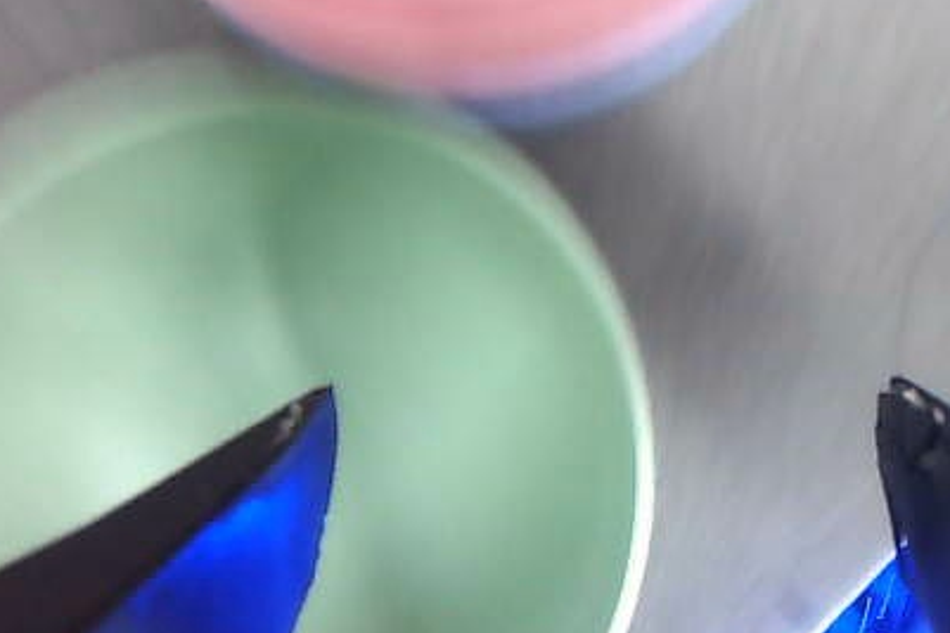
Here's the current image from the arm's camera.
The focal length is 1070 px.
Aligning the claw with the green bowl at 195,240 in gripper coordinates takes 0.092 m to the left and 0.021 m down.
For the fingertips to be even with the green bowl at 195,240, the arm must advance 0.107 m.
